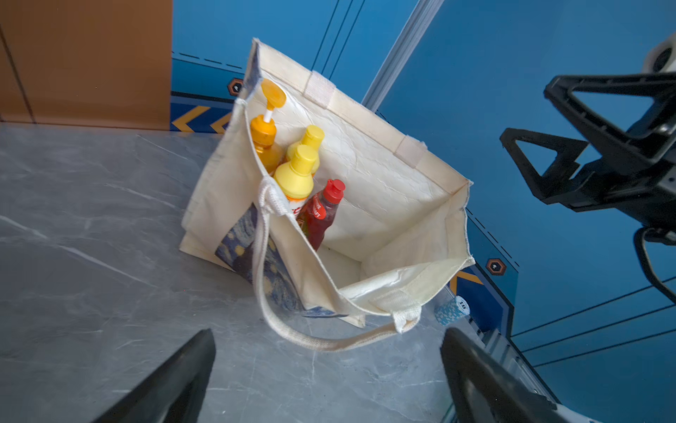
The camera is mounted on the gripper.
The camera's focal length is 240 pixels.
The horizontal offset in the image from the tool tip to the dark red bottle @ x=318, y=212 is 2.0cm left.
The left/right gap between the gripper fingers and the yellow-capped bottle @ x=292, y=173 measures 5.1cm left.
Projected onto the approach axis, the distance from the fingertips to the yellow-capped bottle @ x=292, y=173 comes to 23.5cm.
Along the camera's viewing axis, the dark red bottle @ x=318, y=212 is 36.5cm out.
